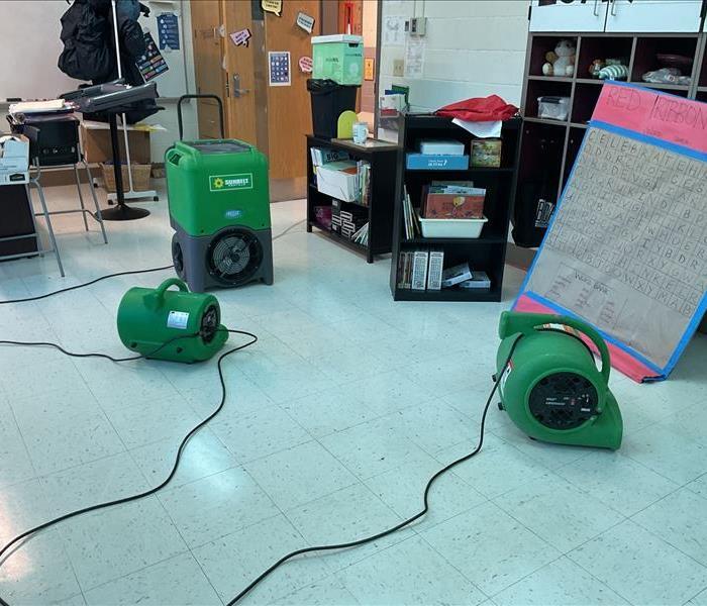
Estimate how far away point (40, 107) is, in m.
4.29
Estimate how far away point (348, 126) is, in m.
4.61
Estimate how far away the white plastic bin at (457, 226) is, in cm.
368.0
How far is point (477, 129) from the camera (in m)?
3.51
